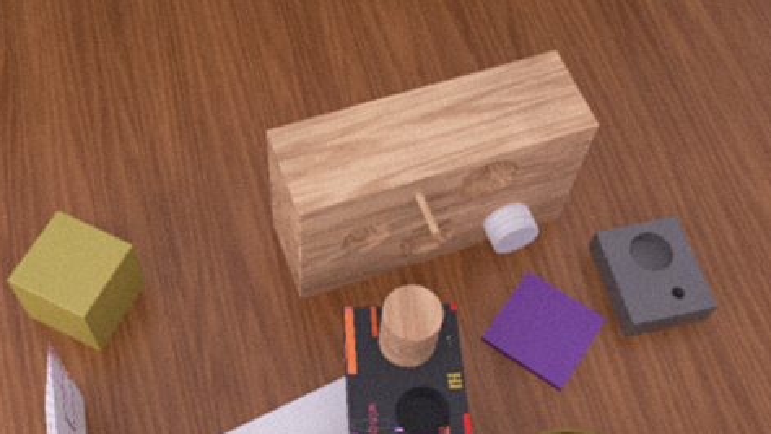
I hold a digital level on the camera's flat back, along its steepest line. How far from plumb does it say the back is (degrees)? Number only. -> 60
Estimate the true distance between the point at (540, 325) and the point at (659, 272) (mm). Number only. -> 78
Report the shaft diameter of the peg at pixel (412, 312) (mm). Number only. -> 31
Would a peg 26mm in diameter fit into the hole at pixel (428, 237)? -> Yes.
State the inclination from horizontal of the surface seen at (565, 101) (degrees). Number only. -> 0
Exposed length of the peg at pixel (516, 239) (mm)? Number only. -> 17
